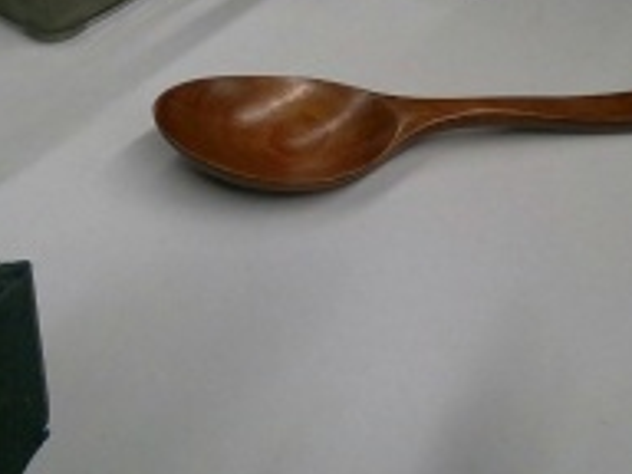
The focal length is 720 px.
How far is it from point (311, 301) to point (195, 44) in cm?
10.3

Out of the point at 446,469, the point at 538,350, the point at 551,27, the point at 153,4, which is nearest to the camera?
the point at 446,469

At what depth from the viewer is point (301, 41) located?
0.781 ft

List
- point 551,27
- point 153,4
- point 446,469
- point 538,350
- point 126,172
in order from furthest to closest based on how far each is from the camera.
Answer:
1. point 551,27
2. point 153,4
3. point 126,172
4. point 538,350
5. point 446,469

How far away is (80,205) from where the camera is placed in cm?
18.4

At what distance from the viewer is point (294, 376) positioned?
0.524 feet

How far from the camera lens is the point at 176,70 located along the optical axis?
22.1 cm

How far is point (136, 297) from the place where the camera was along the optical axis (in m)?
0.168

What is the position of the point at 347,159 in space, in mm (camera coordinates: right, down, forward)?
(9, -21, 195)

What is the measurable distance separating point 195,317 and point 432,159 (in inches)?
3.40

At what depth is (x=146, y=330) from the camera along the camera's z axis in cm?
16.3

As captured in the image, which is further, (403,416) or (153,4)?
(153,4)

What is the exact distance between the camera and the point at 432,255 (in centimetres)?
18.7

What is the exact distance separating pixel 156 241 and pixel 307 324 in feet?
0.143

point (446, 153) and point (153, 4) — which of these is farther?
point (153, 4)

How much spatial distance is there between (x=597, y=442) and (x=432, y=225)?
6.8 cm

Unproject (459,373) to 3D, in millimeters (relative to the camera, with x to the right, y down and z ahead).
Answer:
(33, 32, 165)

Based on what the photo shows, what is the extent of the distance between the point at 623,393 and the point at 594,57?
13.6 centimetres

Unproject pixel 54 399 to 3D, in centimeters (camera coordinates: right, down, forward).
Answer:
(-5.5, 3.4, 15.0)

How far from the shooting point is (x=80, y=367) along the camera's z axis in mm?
155

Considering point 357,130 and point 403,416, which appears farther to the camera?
point 357,130

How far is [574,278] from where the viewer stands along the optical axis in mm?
188
